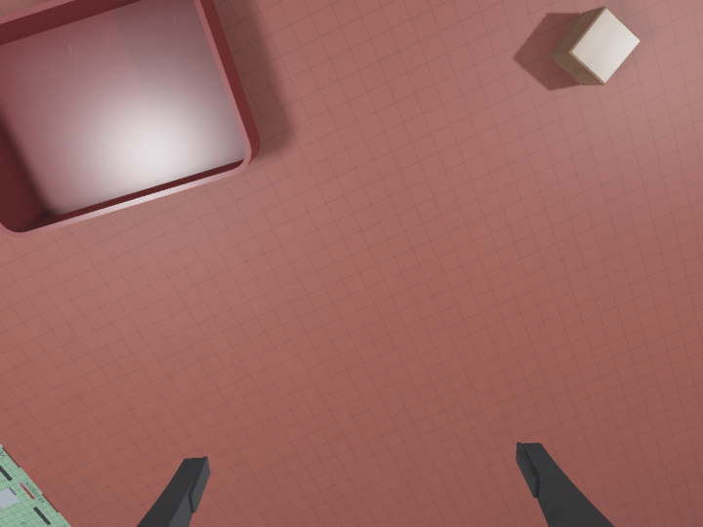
Distance of the point at (638, 467) from the lens? Reply in plain English.
Answer: Roughly 48.3 cm from the viewpoint.
Which is closer to the camera if you compare the point at (72, 482) and the point at (686, 50)? Reply in plain English.
Answer: That's the point at (686, 50).
What's the camera depth reading for the block at (595, 47)? Reply in plain English.
Answer: It's roughly 32.6 cm from the lens.
The tray at (114, 108): less than 71 cm from camera?
Answer: Yes.
So how far is the tray at (114, 108) from the point at (166, 164)? Reply in plain English.
Answer: Looks like 4.9 cm.
For this image, determine the depth of the point at (359, 270). Reply in plain English.
Answer: Approximately 40.3 cm.
Depth reading at the point at (508, 110)? Reply in plain English.
Answer: Somewhere near 36.9 cm.
